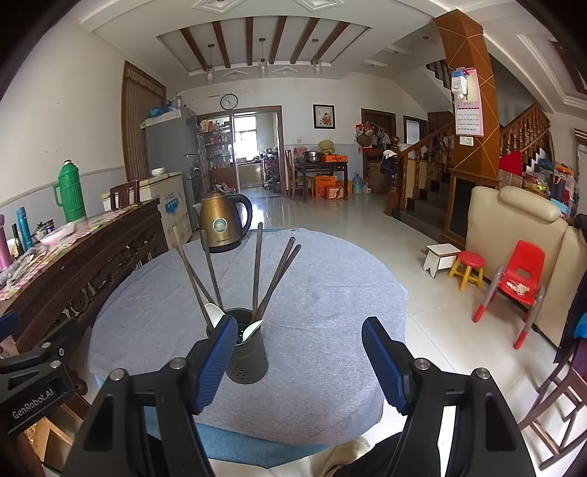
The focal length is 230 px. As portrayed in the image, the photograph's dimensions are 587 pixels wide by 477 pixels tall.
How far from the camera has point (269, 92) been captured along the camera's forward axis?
12.380 feet

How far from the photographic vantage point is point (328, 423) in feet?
0.81

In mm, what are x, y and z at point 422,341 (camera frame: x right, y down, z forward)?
(703, 461, 1062)

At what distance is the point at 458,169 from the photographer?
5.471 ft

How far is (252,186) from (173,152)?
2.58 m

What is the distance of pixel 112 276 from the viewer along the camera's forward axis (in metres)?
0.58

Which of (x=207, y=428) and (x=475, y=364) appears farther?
(x=475, y=364)

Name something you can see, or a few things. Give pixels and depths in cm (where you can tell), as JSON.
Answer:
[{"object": "beige sofa", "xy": [514, 235]}, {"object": "grey-blue cloth", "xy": [323, 294], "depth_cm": 53.2}, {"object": "bronze electric kettle", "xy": [222, 226], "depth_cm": 75.8}, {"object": "dark grey utensil cup", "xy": [248, 350], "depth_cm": 28.3}]

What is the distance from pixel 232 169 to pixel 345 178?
7.728 ft

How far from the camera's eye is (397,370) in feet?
0.24

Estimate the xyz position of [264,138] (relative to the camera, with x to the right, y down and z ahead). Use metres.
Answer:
(-0.721, -2.657, 4.447)

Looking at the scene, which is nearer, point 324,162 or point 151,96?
point 151,96

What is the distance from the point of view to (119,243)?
640 millimetres

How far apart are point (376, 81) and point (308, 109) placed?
76.09 inches

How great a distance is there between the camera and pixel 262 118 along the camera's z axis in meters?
4.20

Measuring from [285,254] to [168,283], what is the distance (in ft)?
1.65

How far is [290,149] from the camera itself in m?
4.44

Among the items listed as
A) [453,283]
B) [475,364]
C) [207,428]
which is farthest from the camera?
[453,283]
